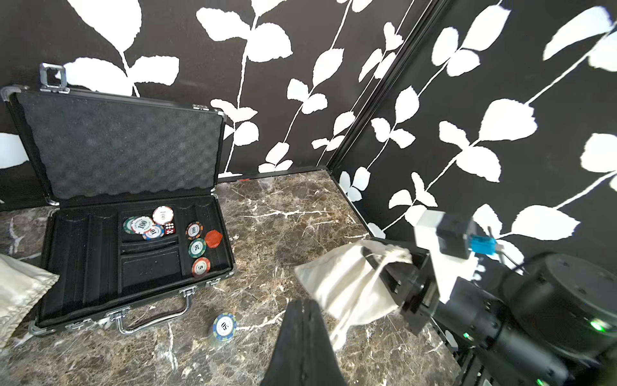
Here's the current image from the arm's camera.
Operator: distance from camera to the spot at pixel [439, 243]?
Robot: 20.6 cm.
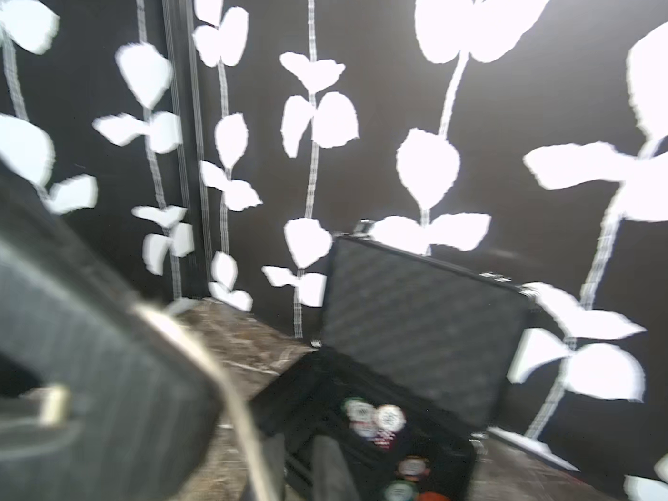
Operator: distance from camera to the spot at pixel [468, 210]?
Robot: 47.9 cm.
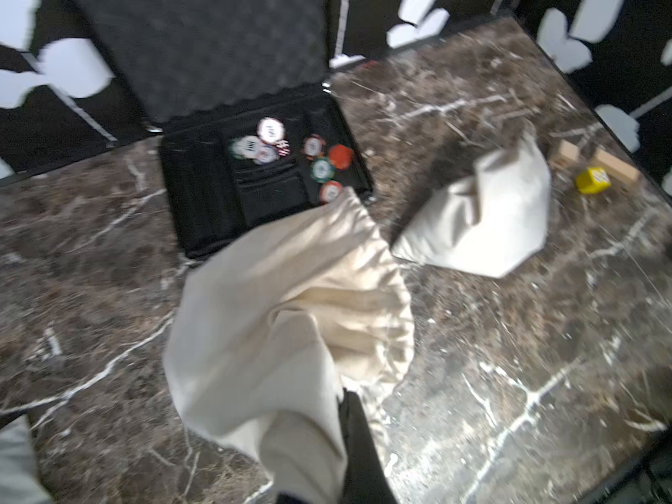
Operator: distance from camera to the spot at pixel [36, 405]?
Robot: 35.2 cm.
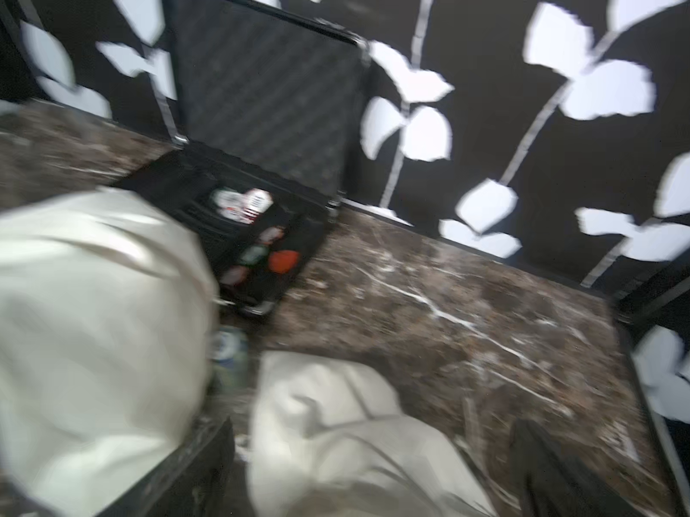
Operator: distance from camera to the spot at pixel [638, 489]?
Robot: 28.8 cm.
